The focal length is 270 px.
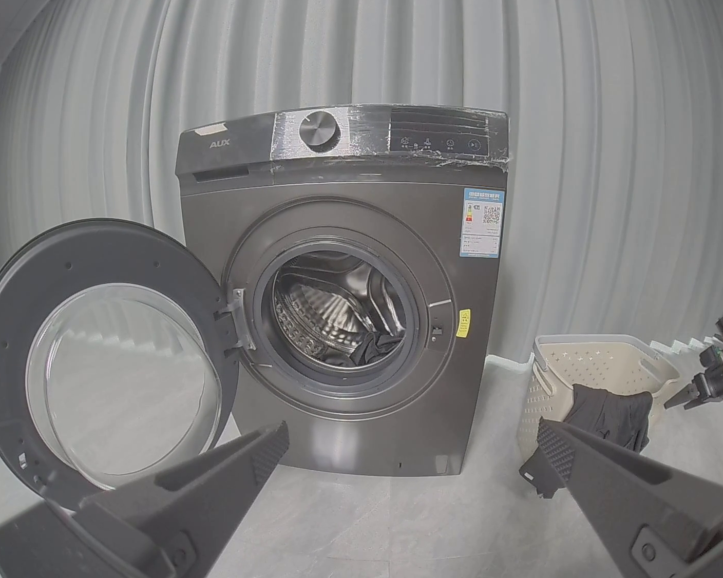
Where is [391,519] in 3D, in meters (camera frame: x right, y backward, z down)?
(0.051, -0.520, 0.563)

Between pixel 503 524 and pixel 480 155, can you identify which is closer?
pixel 480 155

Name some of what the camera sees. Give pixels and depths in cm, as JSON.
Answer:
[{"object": "dark cloth", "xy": [376, 346], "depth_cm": 70.7}, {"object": "drum", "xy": [327, 310], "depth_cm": 80.9}]

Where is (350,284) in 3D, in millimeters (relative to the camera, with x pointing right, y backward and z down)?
(-34, -796, -15)

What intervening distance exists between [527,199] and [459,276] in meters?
0.726

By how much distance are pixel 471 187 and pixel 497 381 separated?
90.1 centimetres

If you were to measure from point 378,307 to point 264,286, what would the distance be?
0.376 meters

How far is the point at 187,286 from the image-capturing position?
16.25 inches

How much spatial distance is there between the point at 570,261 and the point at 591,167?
1.304ft

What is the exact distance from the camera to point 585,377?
62.9 cm

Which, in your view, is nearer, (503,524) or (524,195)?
(503,524)

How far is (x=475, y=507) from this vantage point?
1.676ft

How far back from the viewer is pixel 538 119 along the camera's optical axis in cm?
75.2

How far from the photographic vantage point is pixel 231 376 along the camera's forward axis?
19.76 inches

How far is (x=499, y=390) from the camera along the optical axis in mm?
926

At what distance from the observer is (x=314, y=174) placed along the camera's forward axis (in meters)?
0.412

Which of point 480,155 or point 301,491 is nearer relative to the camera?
point 480,155

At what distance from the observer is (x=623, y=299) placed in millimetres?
898
